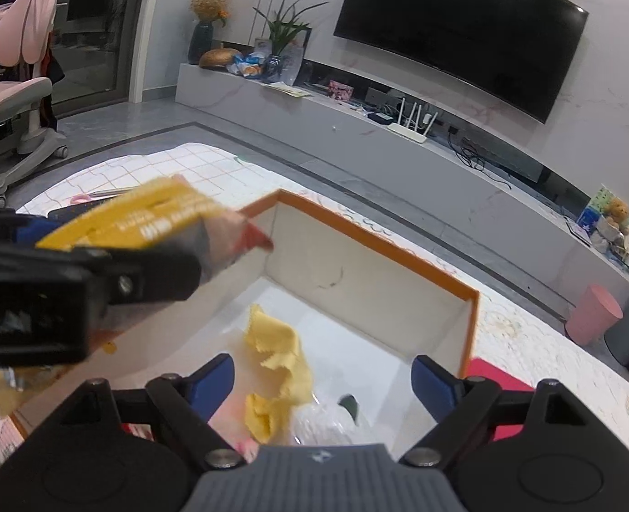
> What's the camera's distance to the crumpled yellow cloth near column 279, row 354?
0.25 m
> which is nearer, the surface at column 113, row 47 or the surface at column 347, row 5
the surface at column 347, row 5
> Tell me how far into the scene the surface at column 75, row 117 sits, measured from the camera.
1.72 m
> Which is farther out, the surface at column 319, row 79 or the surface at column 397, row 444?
the surface at column 319, row 79
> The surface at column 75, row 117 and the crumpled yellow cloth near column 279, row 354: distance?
2.37 m
